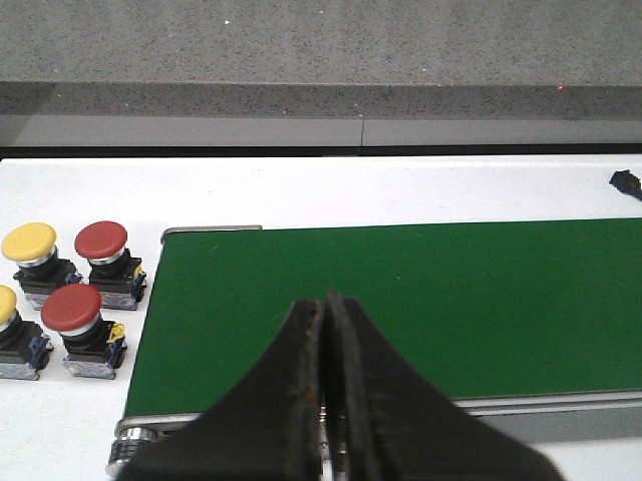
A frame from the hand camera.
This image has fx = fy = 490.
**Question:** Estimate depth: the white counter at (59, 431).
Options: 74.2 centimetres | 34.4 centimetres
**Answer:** 34.4 centimetres

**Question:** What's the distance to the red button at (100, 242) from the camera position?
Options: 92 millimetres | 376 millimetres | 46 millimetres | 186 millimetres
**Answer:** 376 millimetres

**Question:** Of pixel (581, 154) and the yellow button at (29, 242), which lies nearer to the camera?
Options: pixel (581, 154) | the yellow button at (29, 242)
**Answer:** the yellow button at (29, 242)

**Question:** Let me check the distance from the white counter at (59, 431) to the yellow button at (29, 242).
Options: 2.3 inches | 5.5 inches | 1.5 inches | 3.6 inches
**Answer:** 5.5 inches

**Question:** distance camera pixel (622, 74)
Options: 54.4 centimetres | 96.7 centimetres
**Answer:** 54.4 centimetres

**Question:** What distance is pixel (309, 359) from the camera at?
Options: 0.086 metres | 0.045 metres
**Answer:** 0.086 metres

